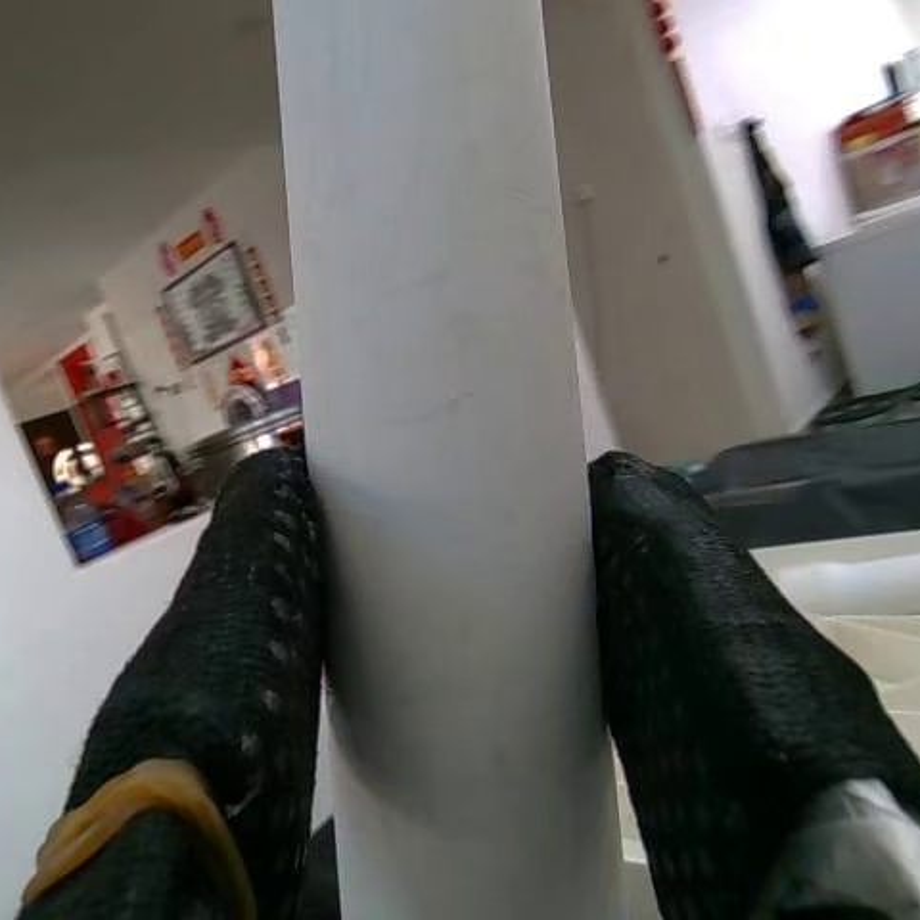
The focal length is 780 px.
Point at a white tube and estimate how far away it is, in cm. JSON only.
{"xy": [472, 775], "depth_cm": 7.8}
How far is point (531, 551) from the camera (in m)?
0.077
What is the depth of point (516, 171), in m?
0.075
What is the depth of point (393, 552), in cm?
7.8
